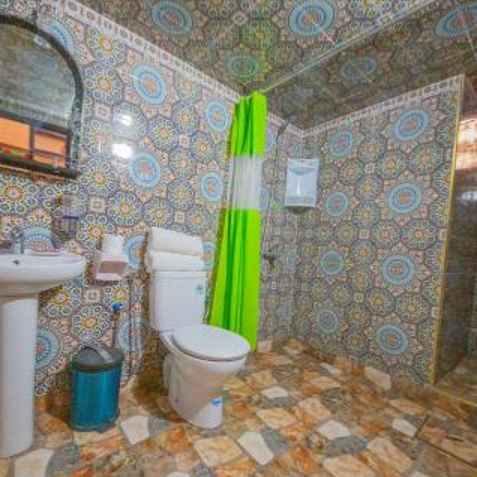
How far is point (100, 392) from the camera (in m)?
1.183
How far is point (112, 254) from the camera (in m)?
1.312
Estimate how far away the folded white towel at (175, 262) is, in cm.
145.8
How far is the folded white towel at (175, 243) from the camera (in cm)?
151.2
